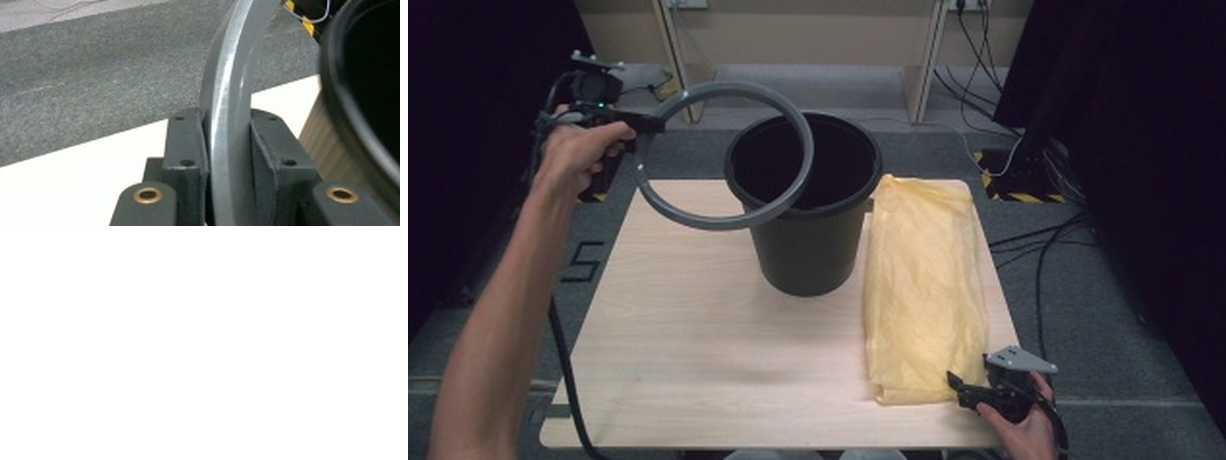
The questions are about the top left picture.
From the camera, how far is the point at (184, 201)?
Close to 7.8 cm.
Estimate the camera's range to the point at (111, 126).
Approximately 124.5 cm.
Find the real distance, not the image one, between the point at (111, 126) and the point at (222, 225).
Close to 120.3 cm.
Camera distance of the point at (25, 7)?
Estimated at 158.0 cm.
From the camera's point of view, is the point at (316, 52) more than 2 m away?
No.
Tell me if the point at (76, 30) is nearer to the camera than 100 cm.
No.
